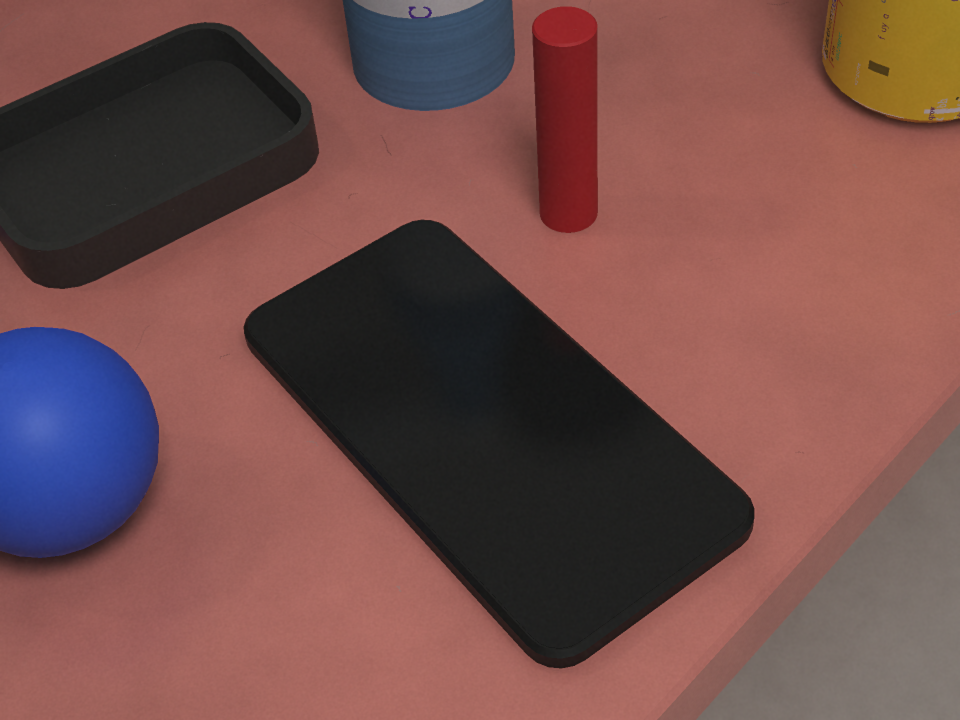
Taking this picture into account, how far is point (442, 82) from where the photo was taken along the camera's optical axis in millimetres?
531

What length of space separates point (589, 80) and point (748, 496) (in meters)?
0.132

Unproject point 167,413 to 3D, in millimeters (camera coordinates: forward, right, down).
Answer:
(455, -94, 16)

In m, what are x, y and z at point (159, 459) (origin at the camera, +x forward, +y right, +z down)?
(0.444, -0.094, 0.029)

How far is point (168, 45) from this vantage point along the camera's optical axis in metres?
0.549

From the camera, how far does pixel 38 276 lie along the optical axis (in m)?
0.490

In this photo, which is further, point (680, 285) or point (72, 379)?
point (680, 285)

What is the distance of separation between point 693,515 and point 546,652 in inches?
2.25

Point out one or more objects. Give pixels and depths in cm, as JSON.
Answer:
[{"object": "tray", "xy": [146, 152], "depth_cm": 52.9}, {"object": "cylinder", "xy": [566, 117], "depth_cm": 45.8}]

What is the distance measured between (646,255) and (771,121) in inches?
3.09

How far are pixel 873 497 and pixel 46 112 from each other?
31.1cm

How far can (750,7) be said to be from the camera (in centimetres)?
56.8

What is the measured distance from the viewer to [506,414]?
436mm

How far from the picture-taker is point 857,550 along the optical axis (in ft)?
4.190

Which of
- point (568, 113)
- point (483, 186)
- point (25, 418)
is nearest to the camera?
point (25, 418)

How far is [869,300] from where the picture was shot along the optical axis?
46.8cm

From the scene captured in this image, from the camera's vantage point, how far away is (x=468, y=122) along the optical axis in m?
0.534

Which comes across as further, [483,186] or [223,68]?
[223,68]
